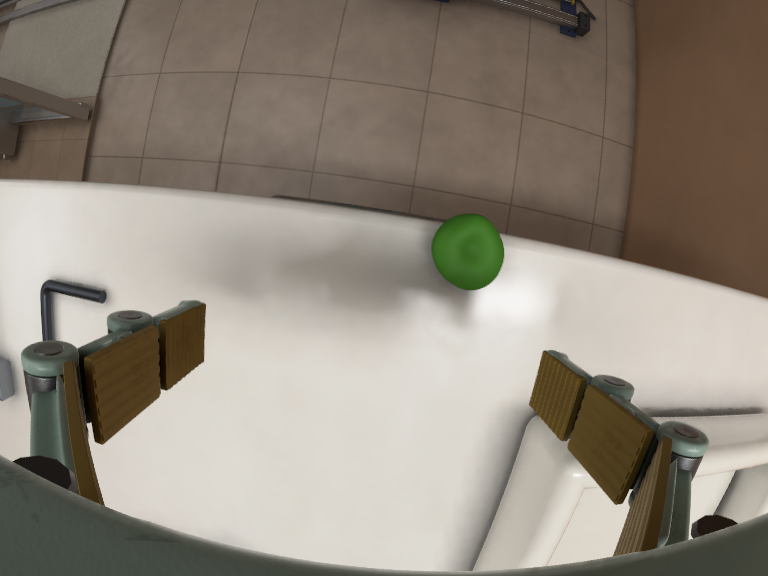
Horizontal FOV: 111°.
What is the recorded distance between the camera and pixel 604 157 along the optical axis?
1128 millimetres

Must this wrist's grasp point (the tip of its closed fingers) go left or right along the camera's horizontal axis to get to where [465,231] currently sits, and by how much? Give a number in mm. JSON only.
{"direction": "right", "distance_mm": 60}

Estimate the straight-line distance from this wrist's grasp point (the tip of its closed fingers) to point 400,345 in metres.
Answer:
0.110

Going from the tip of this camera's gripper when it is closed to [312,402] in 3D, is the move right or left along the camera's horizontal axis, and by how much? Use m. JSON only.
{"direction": "left", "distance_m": 0.053}

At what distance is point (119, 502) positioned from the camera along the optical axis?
33.1 cm

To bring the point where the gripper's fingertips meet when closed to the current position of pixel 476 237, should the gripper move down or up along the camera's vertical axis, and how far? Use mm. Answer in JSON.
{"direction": "up", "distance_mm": 70}

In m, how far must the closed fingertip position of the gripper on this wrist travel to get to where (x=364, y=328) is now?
0.106

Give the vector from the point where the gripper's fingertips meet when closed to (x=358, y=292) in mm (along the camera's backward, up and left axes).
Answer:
(-101, 32, 14)

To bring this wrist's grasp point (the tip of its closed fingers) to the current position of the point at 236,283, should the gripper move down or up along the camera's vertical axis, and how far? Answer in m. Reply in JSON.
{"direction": "up", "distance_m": 0.039}

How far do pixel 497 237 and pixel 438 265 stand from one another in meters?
0.046

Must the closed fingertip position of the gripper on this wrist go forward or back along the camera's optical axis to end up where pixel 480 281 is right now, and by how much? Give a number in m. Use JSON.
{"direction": "forward", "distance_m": 0.071}

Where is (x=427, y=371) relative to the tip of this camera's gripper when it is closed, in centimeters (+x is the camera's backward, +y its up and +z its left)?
(-11.2, -3.0, -4.0)

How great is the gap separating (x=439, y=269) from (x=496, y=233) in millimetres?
47

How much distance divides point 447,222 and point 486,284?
0.051 m

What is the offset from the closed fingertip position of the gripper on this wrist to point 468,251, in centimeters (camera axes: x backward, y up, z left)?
(-6.8, 6.1, -6.3)

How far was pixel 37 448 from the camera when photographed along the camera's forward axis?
0.063 meters

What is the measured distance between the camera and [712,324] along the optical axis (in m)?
0.310

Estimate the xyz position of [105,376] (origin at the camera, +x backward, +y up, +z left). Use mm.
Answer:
(-106, -29, 91)

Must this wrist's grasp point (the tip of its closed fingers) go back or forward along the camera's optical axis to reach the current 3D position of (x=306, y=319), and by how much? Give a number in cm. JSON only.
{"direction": "forward", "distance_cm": 10.4}

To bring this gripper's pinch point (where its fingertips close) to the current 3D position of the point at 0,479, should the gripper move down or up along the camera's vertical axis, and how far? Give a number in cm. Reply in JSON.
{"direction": "up", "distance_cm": 1.7}
